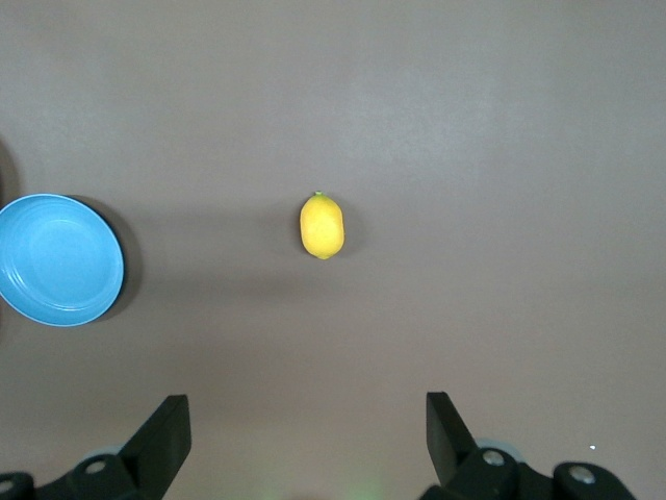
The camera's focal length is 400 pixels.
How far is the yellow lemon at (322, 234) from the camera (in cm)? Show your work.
Real span ~ 9.2 cm
Edge pixels: (319, 192), (324, 258)
Span in pixels = sqrt((324 - 319)**2 + (258 - 192)**2) = 66 px
Distance from the camera = focal length * real span / span in pixels = 400 * 9.2 / 66 = 55.8 cm
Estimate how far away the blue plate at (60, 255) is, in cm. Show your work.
Real span ~ 19.7 cm
Edge pixels: (61, 196), (61, 326)
Span in pixels = 326 - 196 = 130 px
Distance from the camera = focal length * real span / span in pixels = 400 * 19.7 / 130 = 60.6 cm
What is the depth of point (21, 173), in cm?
57.8
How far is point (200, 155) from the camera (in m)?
0.57
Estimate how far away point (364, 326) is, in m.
0.63
